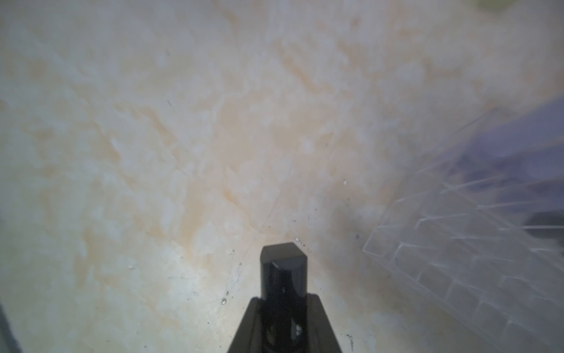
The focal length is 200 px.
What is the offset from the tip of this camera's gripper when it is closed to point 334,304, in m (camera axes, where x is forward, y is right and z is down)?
(0.065, 0.044, 0.037)

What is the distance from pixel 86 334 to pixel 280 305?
198mm

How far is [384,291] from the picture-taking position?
159 millimetres

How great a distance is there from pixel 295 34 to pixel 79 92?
8.78 inches

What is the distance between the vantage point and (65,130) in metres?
0.19

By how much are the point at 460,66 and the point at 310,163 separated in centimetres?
16.6

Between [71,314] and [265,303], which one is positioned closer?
[265,303]

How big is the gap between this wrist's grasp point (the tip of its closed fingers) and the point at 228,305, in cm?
9.0

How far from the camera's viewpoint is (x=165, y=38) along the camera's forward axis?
0.666ft

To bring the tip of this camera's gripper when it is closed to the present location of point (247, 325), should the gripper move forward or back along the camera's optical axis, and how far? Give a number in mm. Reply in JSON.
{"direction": "back", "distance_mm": 21}

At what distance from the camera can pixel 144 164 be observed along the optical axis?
184 mm

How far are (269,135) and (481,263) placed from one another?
0.20 metres

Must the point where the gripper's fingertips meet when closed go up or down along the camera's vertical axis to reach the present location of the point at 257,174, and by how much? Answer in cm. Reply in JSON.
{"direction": "up", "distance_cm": 6.2}

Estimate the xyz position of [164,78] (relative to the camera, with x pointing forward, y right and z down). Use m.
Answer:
(0.197, -0.114, -0.102)

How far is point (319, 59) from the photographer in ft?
0.63

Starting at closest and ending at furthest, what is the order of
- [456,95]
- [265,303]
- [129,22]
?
[265,303], [456,95], [129,22]

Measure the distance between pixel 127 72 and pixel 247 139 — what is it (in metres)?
0.14

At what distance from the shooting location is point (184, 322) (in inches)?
6.42

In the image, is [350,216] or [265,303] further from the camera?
[350,216]

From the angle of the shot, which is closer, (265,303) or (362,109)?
(265,303)

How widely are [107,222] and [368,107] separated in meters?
0.26

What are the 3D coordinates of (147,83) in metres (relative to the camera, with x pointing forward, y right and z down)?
(0.196, -0.131, -0.097)

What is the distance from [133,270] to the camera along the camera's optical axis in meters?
0.17

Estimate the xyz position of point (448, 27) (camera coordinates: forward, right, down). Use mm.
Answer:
(191, 163, -145)

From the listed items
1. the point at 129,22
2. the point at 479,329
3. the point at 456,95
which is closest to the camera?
the point at 479,329

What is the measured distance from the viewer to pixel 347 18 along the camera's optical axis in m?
0.20

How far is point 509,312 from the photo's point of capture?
0.499ft
